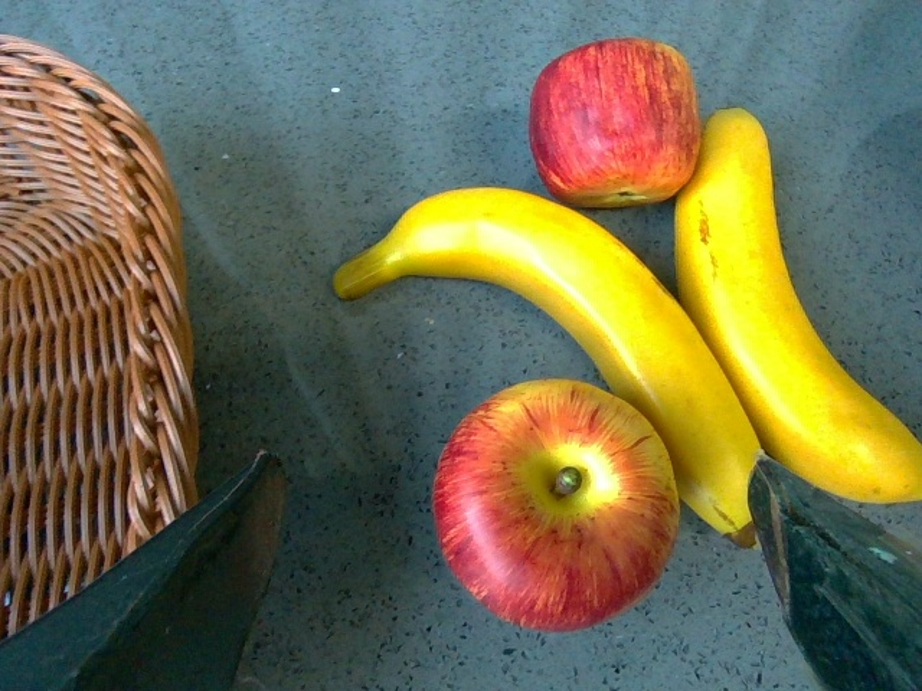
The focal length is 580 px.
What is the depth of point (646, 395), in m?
0.20
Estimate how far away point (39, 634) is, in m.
0.06
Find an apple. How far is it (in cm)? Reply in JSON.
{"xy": [555, 497], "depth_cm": 15.7}
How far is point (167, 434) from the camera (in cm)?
14.8
